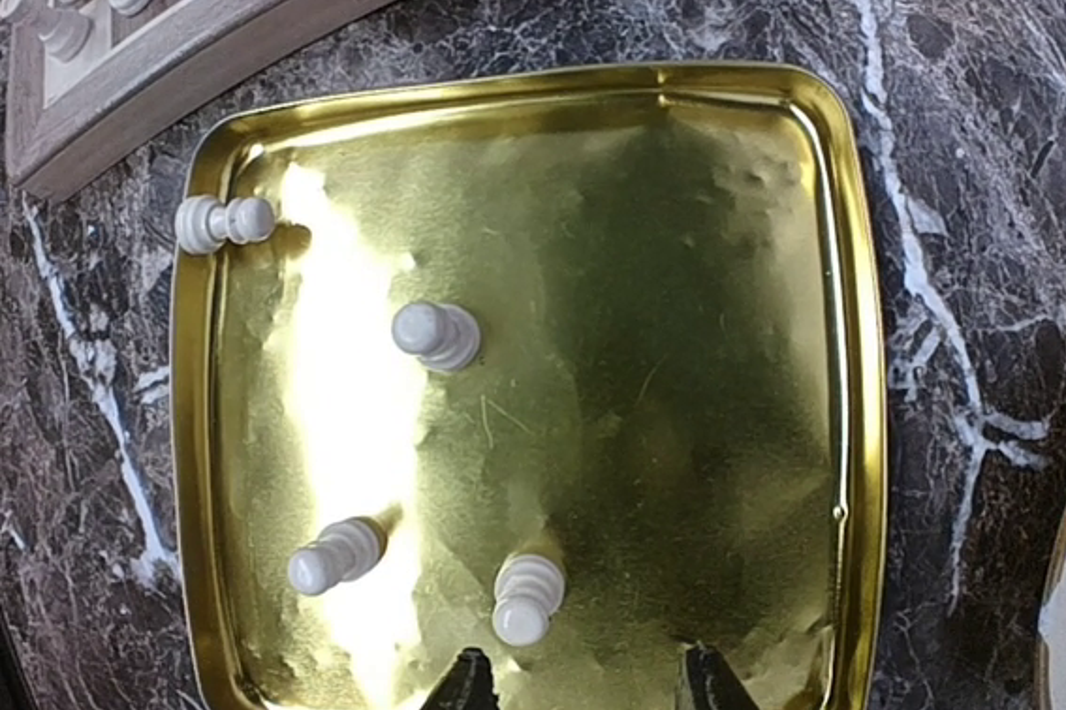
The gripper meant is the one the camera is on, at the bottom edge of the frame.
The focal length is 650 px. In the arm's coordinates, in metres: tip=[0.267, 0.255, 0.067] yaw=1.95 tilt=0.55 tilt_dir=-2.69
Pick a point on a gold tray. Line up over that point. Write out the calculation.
Gold tray: pixel (649, 228)
Going straight down, the gripper lands at: (597, 591)
Error right in the picture: about 0.013 m
Error up in the picture: about 0.087 m
Picture right, in the arm's axes = (cos(yaw), sin(yaw)) = (cos(1.95), sin(1.95)) = (-0.370, 0.929)
Picture up, in the arm's axes = (-sin(yaw), cos(yaw)) = (-0.929, -0.370)
Move = error right * picture right + error up * picture up = 0.013 * (-0.370, 0.929) + 0.087 * (-0.929, -0.370) = (-0.086, -0.020) m
Target = tip + move = (0.267, 0.255) + (-0.086, -0.020) = (0.181, 0.235) m
Distance to move = sqrt((-0.086)^2 + (-0.020)^2) = 0.088 m
Already lined up (within 0.02 m)? 0.088 >= 0.02, so no
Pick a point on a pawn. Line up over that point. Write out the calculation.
Pawn: pixel (207, 222)
Going straight down, the gripper lands at: (597, 591)
Error right in the picture: about -0.101 m
Error up in the picture: about 0.091 m
Picture right, in the arm's axes = (cos(yaw), sin(yaw)) = (cos(1.95), sin(1.95)) = (-0.370, 0.929)
Picture up, in the arm's axes = (-sin(yaw), cos(yaw)) = (-0.929, -0.370)
Move = error right * picture right + error up * picture up = -0.101 * (-0.370, 0.929) + 0.091 * (-0.929, -0.370) = (-0.047, -0.127) m
Target = tip + move = (0.267, 0.255) + (-0.047, -0.127) = (0.220, 0.128) m
Distance to move = sqrt((-0.047)^2 + (-0.127)^2) = 0.135 m
Already lined up (within 0.02 m)? 0.135 >= 0.02, so no
